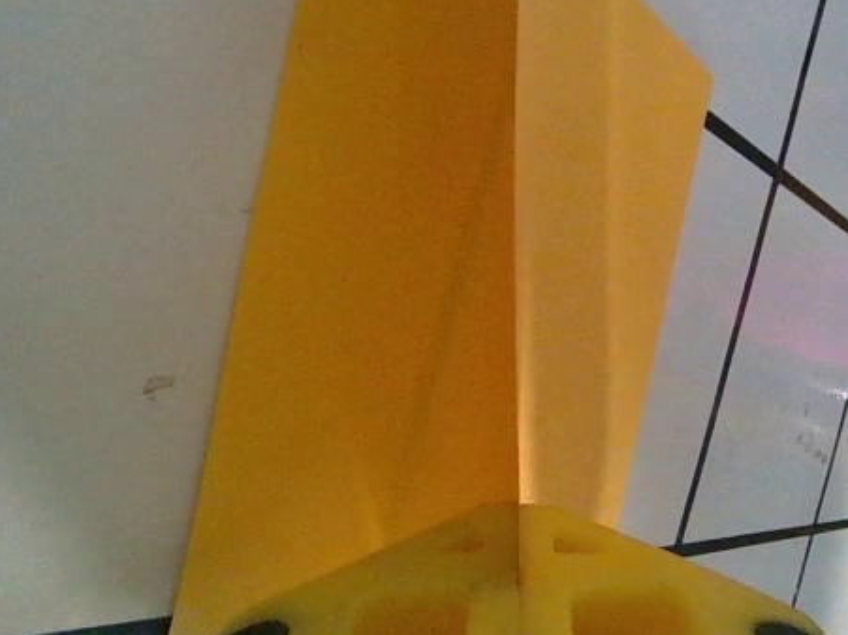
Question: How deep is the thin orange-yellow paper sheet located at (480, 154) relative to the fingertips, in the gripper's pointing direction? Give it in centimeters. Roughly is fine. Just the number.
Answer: 4

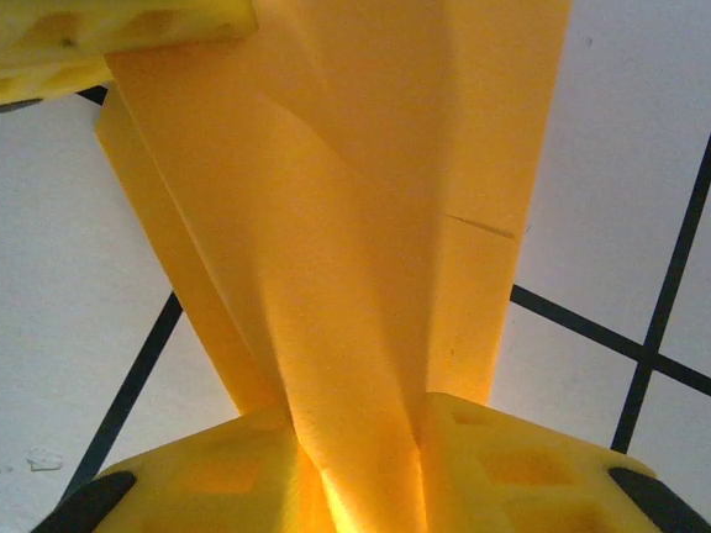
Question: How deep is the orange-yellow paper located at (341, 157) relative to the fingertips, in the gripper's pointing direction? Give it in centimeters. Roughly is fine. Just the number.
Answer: 4

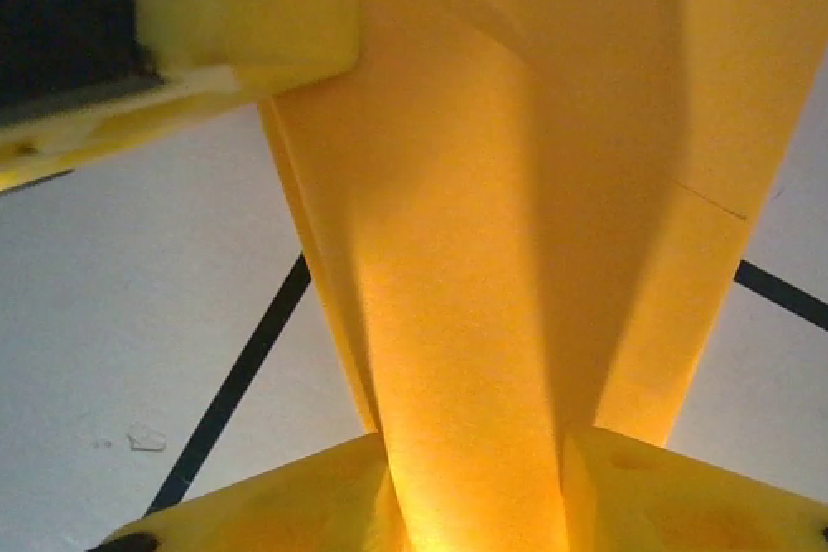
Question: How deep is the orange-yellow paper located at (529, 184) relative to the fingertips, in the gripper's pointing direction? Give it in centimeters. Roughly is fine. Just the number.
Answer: 3

